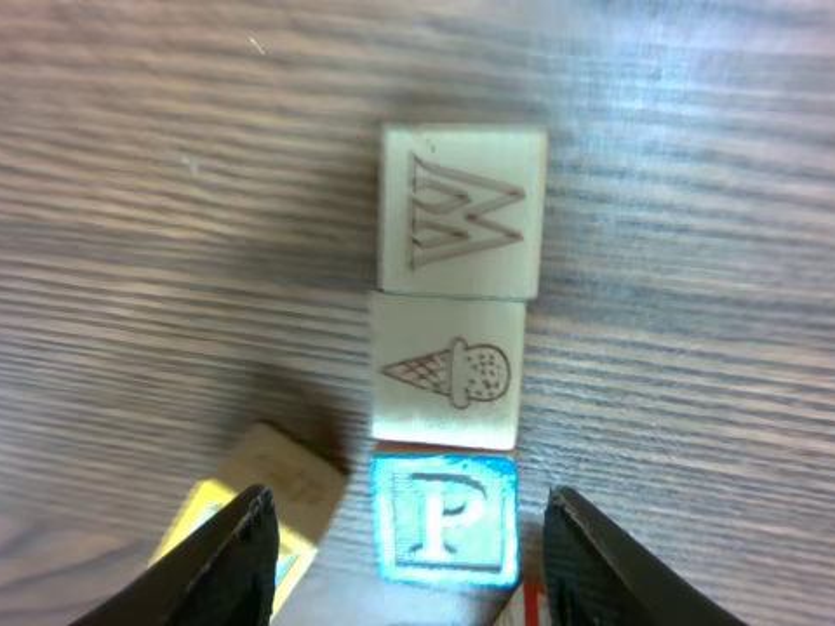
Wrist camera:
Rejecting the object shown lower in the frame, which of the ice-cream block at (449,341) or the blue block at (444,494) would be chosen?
The ice-cream block
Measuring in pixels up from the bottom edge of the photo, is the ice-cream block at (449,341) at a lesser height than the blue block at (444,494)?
No
